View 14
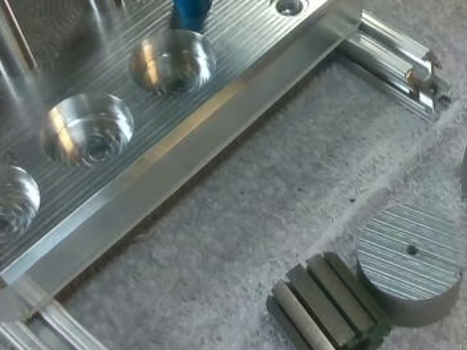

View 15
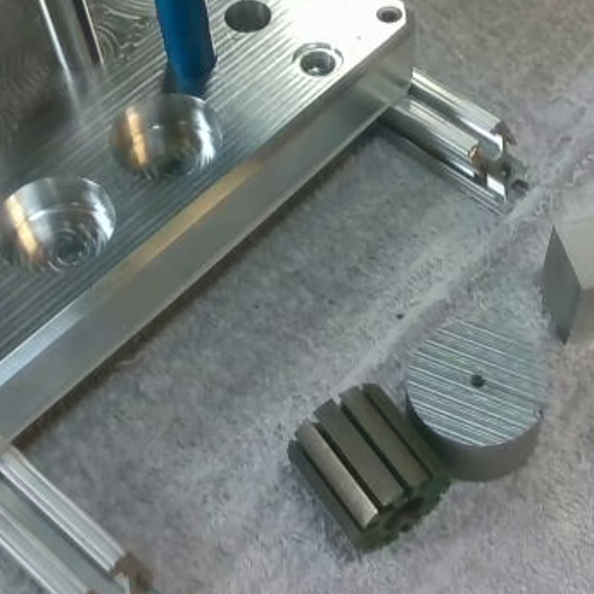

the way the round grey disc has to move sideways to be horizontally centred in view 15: left.
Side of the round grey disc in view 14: right.
